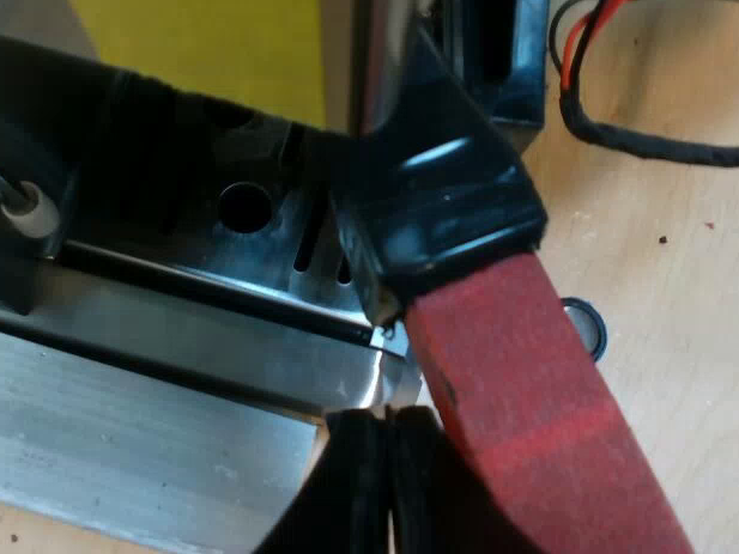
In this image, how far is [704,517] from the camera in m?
0.287

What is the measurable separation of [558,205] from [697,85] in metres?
0.095

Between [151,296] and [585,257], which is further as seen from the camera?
[585,257]

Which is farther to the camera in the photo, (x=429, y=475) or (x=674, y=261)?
(x=674, y=261)

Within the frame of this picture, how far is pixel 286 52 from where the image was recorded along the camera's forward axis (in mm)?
74

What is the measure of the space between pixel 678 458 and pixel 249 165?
0.205 meters

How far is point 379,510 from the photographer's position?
0.282 ft

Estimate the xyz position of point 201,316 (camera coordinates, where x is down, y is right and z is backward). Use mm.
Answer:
(13, -56, -243)

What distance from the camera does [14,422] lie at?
0.761 ft

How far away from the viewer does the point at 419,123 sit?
10.9 centimetres

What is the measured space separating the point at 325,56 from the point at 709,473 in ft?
0.919

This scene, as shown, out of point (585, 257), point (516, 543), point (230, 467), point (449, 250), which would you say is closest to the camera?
point (516, 543)

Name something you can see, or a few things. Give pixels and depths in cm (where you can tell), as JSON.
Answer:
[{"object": "wooden table", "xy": [680, 288], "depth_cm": 31.6}, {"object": "yellow panel", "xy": [201, 37], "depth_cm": 7.7}, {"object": "metal drip tray", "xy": [165, 396], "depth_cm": 23.7}, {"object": "small dark ring", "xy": [585, 327]}, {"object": "dark cable", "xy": [656, 139]}]

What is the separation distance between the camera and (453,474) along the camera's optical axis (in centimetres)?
9.0

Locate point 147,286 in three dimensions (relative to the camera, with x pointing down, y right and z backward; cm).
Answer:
(0.3, -7.4, -24.6)

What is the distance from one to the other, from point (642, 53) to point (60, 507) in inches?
12.35

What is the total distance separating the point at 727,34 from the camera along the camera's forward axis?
358 millimetres

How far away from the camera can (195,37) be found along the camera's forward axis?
7.8cm
